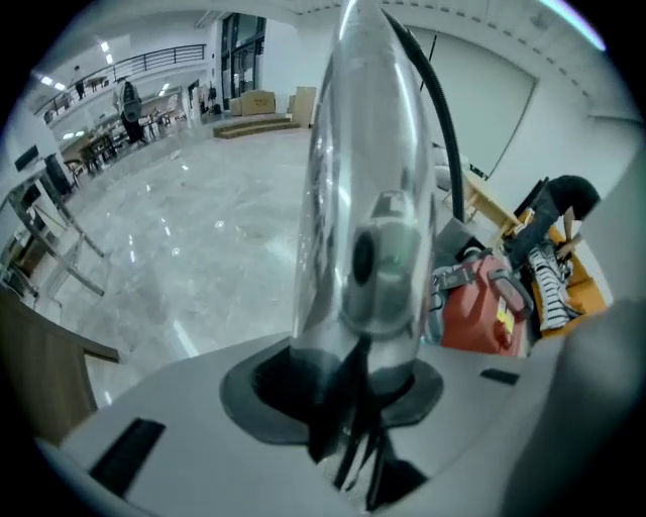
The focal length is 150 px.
quick q: the spot at pixel (294, 207) farther from cam than the spot at pixel (275, 160)? Answer yes or no.
No.
I want to know how far the spot at pixel (206, 215) is from the camera.
31.7 inches.
Who's closer to the camera, the spot at pixel (266, 312) or the spot at pixel (278, 208)?
The spot at pixel (266, 312).
